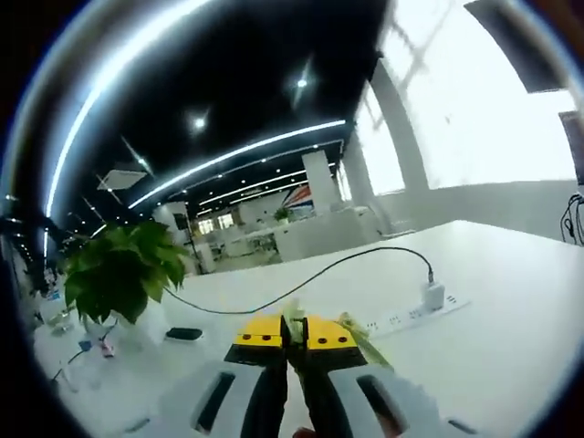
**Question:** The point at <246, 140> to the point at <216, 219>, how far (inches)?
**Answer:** 89.3in.

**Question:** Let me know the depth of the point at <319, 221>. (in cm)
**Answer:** 150.4cm.

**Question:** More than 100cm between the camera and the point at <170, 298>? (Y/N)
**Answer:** N.

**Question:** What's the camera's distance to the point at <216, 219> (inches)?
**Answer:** 187.7in.

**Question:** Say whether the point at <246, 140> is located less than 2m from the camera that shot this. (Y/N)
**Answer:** N.

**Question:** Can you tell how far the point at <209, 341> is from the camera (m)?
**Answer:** 0.336m.

